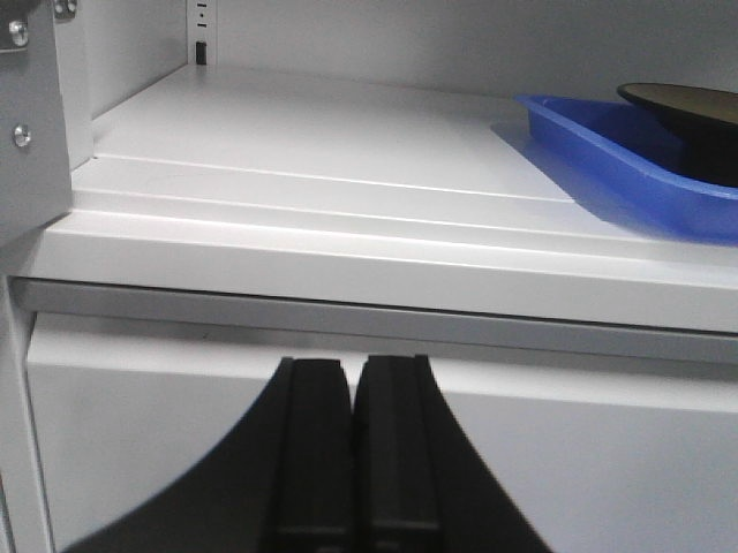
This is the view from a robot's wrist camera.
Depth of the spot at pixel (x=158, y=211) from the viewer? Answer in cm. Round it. 26
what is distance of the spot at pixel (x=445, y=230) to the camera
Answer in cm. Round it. 28
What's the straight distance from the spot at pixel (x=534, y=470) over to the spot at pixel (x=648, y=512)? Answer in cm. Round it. 7
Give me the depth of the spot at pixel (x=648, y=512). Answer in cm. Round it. 31
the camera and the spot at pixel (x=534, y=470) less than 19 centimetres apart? no
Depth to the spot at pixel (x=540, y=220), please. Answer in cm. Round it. 30
